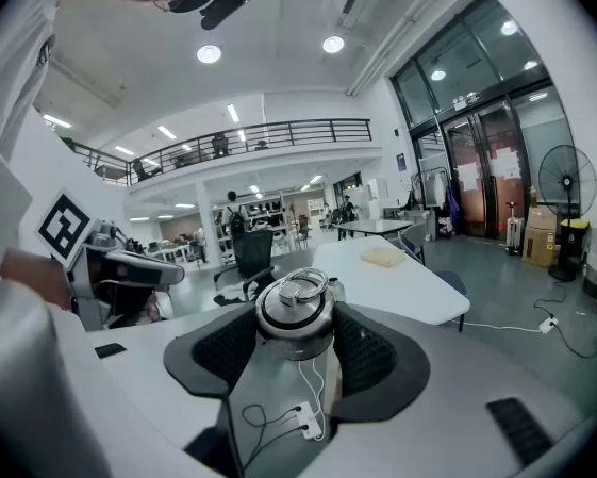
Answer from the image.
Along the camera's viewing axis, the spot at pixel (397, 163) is 3.5 m out.
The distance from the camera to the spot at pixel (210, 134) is 3.6 m.
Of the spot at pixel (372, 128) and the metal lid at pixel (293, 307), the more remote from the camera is the spot at pixel (372, 128).
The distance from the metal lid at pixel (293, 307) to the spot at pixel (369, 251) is 0.9 m.
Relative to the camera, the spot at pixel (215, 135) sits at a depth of 3.6 m.
